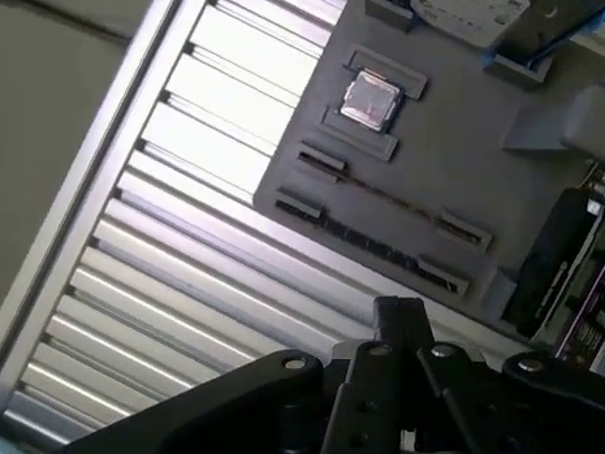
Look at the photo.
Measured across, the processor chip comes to 3.6 centimetres.
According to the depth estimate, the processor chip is 35.2 centimetres from the camera.
